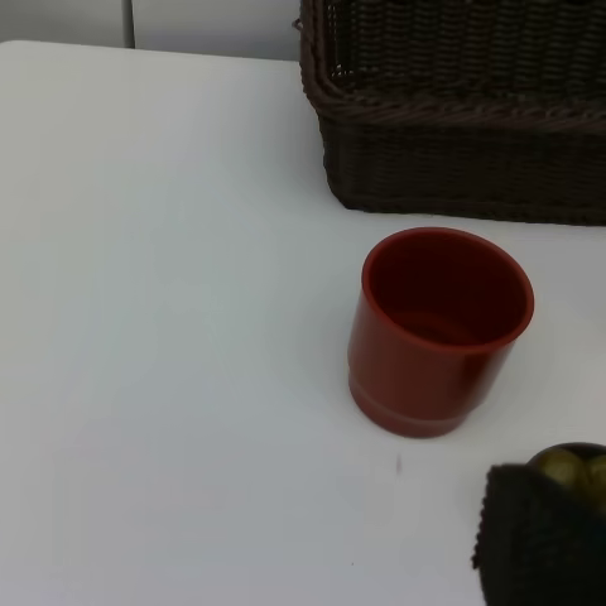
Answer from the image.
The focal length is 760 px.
the mangosteen at (x=571, y=469) or the cup at (x=441, y=328) nearest fingertips	mangosteen
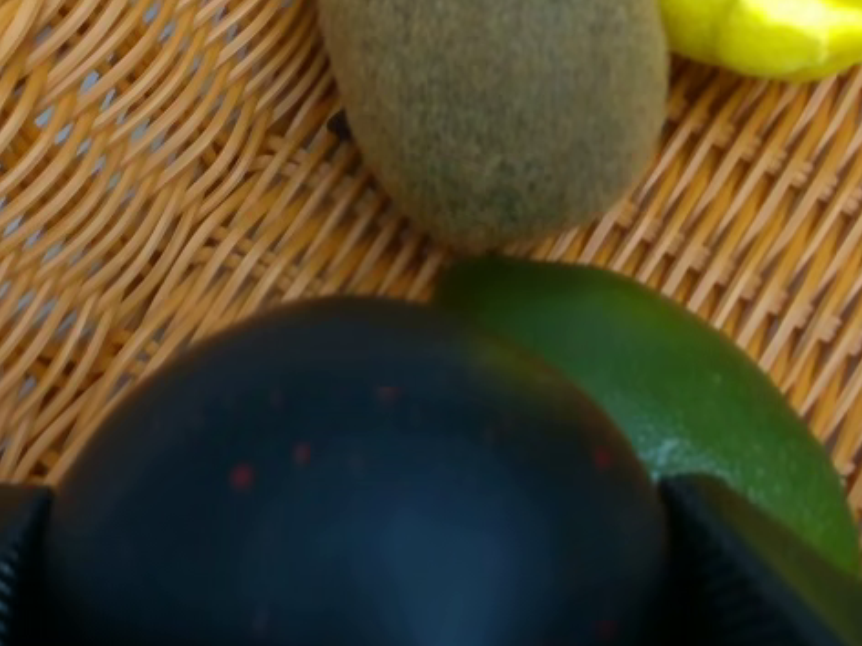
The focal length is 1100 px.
the brown kiwi or the dark mangosteen nearest fingertips	dark mangosteen
